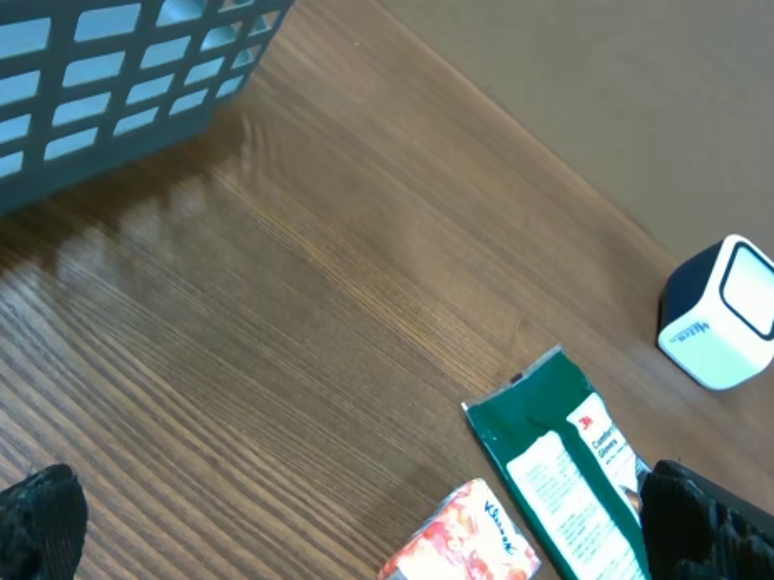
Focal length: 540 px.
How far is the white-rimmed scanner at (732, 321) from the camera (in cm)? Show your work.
Real size ≈ 11.8 cm
Opposite edges: (679, 268), (771, 360)
Apparent size = √((771 − 679)² + (360 − 268)²) = 130 px
Distance = focal length × real size / apparent size = 540 × 11.8 / 130 = 49.0 cm
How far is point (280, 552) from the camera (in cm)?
24.7
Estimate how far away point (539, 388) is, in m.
0.381
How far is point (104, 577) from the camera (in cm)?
20.9
